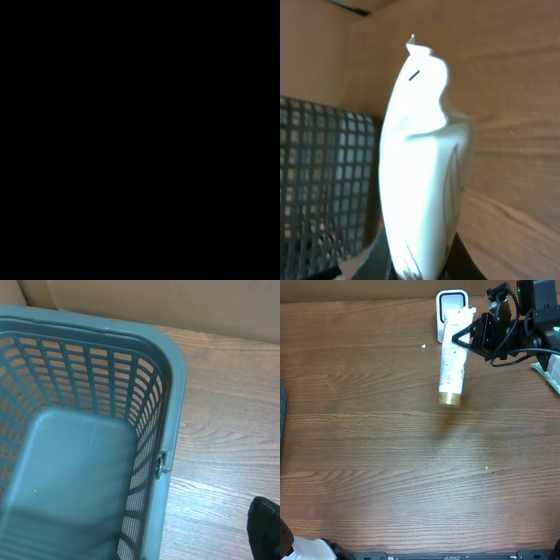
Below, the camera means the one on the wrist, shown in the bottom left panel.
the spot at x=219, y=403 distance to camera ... 59.5 cm
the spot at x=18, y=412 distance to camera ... 46.9 cm
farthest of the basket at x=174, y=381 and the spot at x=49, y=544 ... The spot at x=49, y=544
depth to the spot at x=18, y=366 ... 38.5 cm
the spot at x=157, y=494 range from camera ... 24.2 cm
